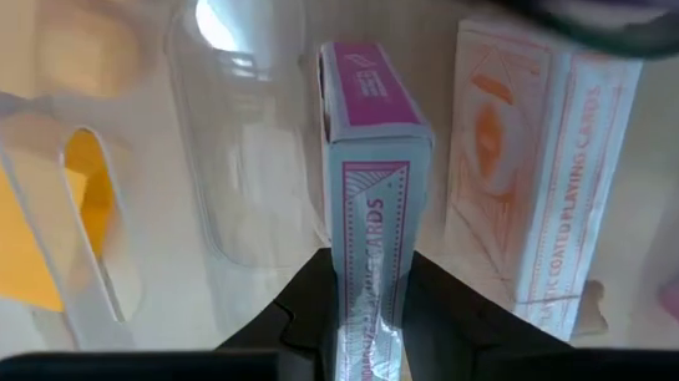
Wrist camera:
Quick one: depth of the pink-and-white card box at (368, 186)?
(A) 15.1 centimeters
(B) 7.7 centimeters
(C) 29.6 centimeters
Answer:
B
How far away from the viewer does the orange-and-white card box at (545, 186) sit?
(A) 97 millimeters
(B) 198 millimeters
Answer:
A
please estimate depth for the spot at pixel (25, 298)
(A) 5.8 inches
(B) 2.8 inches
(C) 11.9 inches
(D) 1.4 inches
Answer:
A
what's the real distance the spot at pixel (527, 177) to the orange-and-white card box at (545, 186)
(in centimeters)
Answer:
0.5 centimeters
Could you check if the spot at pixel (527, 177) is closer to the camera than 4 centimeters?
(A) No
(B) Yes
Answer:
A
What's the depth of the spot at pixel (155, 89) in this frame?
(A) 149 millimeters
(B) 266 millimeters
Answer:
A
